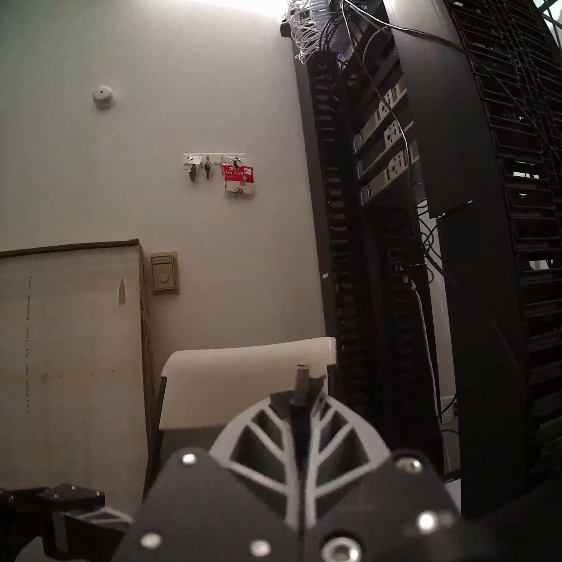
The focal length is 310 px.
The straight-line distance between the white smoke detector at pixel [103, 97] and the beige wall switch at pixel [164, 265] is 64.3 cm.
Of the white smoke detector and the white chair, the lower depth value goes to the white chair.
